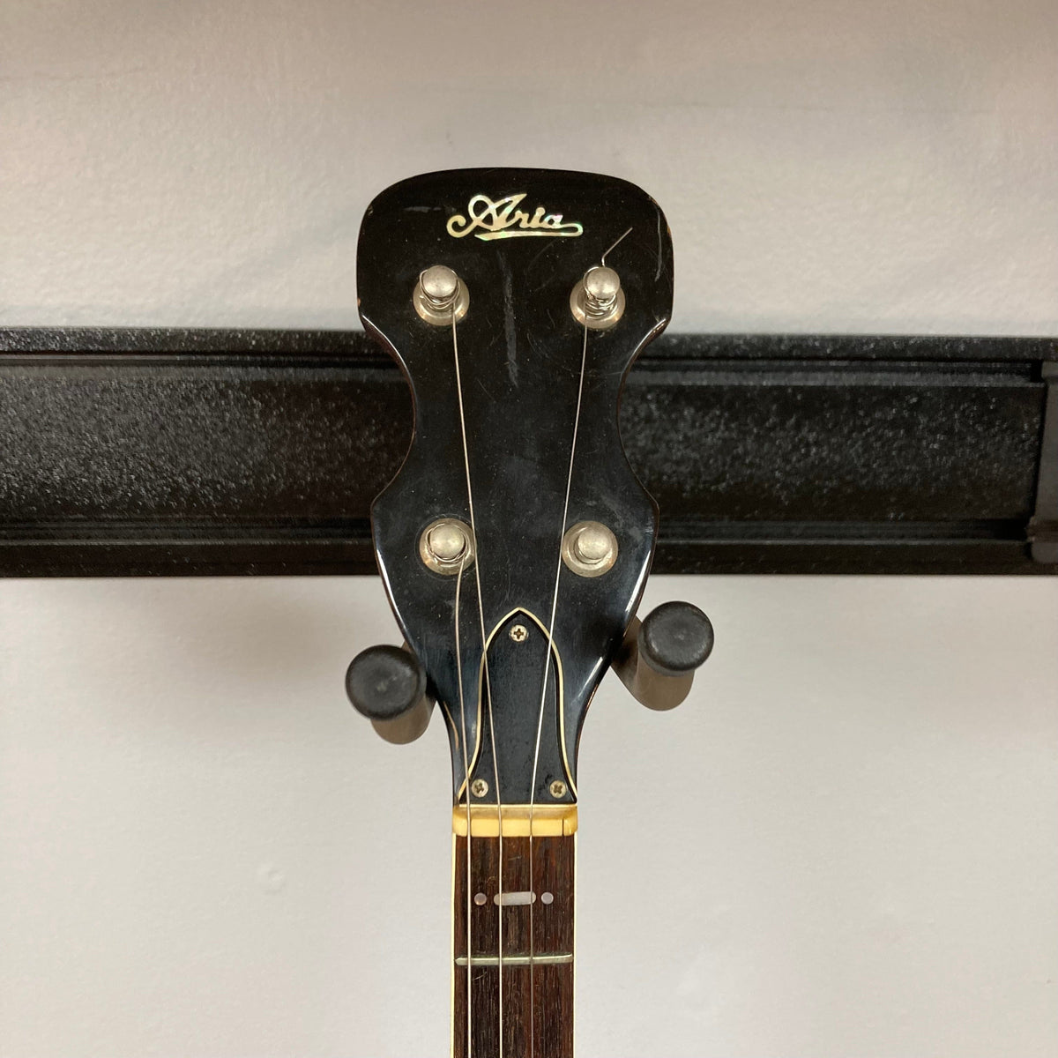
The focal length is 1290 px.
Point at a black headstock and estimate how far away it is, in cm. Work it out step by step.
Location: (517, 450)
Opposite edges: (511, 169), (517, 799)
Size in the image = √((517 − 511)² + (799 − 169)²) = 630 px
Physical size ≈ 16.4 cm
Depth = focal length × physical size ÷ size in the image = 1290 × 16.4 ÷ 630 = 33.6 cm
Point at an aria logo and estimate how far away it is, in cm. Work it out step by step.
Location: (509, 220)
Opposite edges: (450, 217), (583, 227)
Size in the image = √((583 − 450)² + (227 − 217)²) = 133 px
Physical size ≈ 3.5 cm
Depth = focal length × physical size ÷ size in the image = 1290 × 3.5 ÷ 133 = 33.9 cm
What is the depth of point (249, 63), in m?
0.419
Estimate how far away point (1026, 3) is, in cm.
43.6
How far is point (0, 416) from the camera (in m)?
0.410
